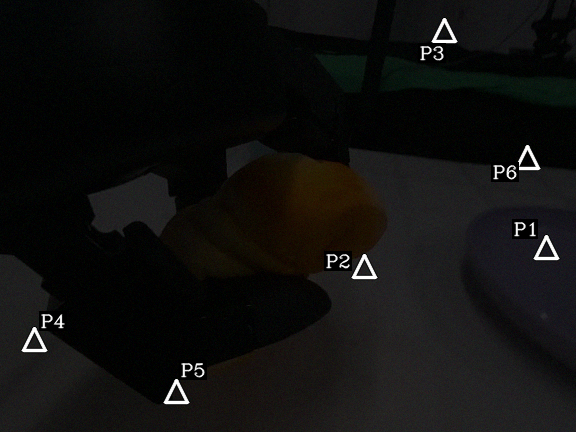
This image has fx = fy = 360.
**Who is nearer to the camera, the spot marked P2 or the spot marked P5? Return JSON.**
{"estimate": "spot marked P5"}

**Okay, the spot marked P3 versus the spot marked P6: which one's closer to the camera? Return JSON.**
{"estimate": "spot marked P6"}

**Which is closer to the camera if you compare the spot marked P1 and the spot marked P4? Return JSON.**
{"estimate": "spot marked P4"}

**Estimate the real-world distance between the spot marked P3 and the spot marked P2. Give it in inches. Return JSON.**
{"estimate_in": 42.0}

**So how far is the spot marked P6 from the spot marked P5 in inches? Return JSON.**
{"estimate_in": 20.3}

